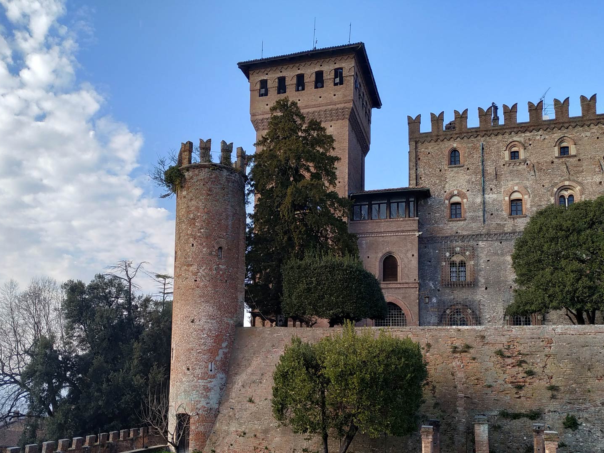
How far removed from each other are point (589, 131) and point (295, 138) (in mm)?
16752

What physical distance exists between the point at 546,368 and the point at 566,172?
17210 millimetres

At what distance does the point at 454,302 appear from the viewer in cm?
3256

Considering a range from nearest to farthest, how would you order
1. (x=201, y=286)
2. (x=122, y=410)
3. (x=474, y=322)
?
(x=201, y=286) → (x=122, y=410) → (x=474, y=322)

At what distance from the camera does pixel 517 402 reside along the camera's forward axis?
18785 mm

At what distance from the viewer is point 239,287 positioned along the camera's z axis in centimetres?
2354

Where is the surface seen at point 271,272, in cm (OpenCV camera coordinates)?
(-136, 205, 2654)

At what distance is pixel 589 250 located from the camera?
86.4 ft

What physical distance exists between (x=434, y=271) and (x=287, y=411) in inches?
637

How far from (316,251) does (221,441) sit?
30.0ft

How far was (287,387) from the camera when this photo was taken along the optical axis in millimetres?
18161

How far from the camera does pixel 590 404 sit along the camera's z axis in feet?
59.4

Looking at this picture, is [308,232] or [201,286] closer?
[201,286]

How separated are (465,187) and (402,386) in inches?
762

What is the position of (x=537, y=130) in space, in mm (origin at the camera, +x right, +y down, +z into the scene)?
(13026, -5350, 34120)

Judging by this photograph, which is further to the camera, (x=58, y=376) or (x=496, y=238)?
(x=496, y=238)

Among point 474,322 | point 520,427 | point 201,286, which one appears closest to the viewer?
point 520,427

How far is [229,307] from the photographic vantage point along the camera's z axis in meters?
22.9

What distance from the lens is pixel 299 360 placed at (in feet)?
59.6

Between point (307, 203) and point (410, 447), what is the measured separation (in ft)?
38.8

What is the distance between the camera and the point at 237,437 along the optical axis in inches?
805

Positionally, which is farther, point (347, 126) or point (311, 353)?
point (347, 126)

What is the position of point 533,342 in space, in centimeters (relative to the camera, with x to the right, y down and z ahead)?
(747, 377, 1988)
